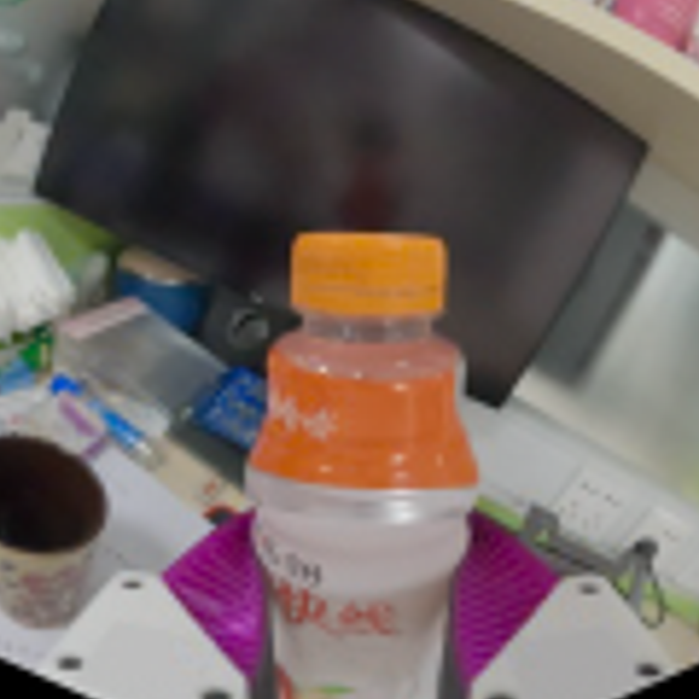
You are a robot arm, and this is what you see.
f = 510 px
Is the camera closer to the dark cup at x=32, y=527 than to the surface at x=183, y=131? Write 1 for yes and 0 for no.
1

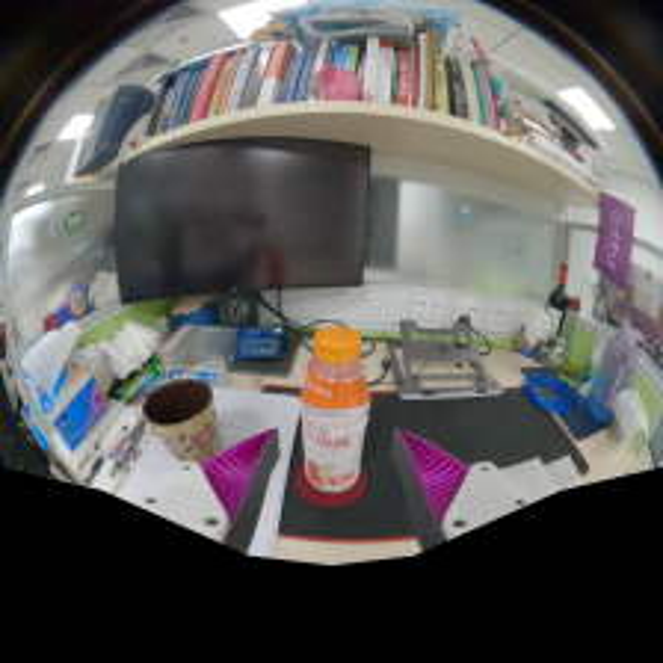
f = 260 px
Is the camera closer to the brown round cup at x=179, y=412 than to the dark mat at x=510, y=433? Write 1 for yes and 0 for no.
1

